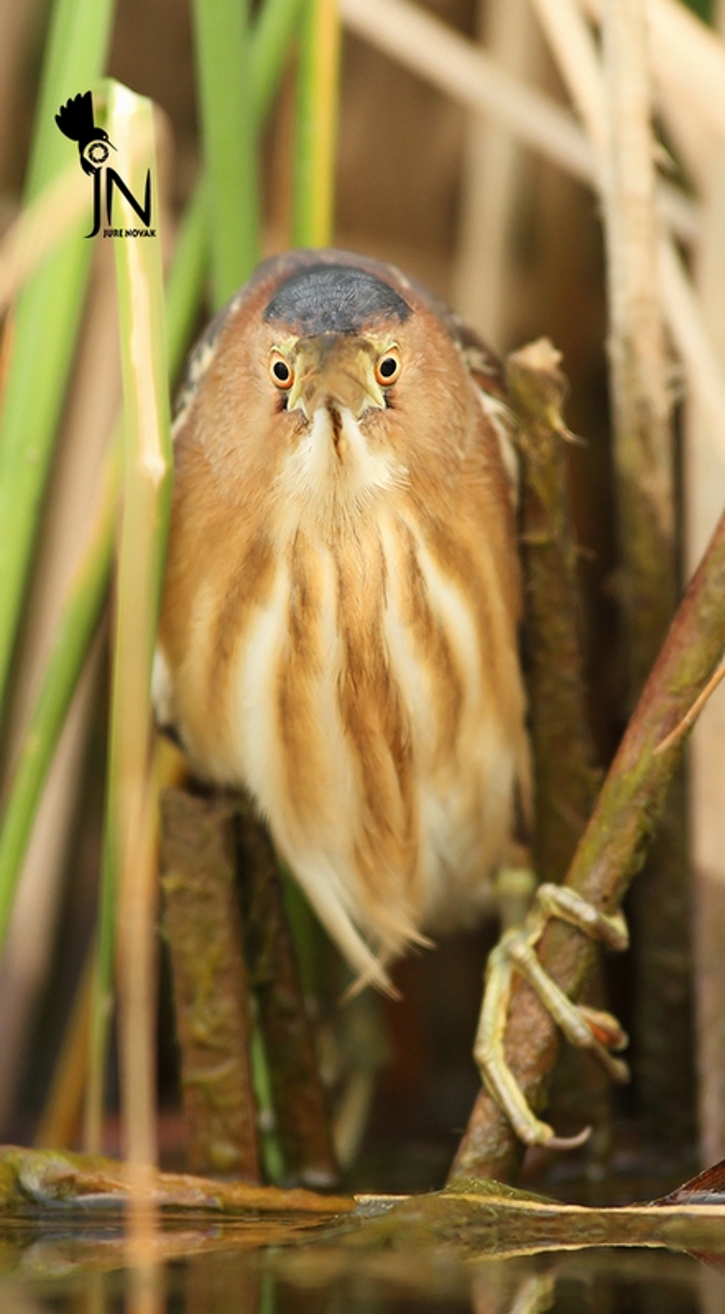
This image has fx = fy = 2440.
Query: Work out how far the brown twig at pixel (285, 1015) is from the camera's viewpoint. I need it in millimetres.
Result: Approximately 563 mm
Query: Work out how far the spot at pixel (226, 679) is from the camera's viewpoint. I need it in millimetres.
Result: Approximately 538 mm
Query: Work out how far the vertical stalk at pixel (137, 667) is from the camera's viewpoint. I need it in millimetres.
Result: Approximately 460 mm
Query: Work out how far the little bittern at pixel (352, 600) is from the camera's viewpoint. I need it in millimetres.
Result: Approximately 513 mm
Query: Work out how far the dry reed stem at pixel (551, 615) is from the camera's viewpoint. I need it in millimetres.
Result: Approximately 546 mm
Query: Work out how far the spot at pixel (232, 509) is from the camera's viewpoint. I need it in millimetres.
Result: Approximately 521 mm
